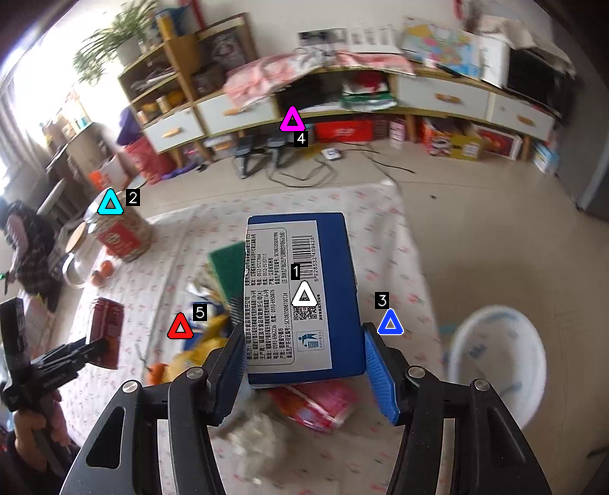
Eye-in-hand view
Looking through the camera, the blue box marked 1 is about 112 millimeters away.
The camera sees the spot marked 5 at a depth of 306 millimeters.
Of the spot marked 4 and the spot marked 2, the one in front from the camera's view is the spot marked 2.
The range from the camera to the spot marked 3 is 258 millimeters.
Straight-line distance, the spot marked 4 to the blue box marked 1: 1074 millimeters.
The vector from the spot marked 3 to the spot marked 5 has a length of 290 millimeters.
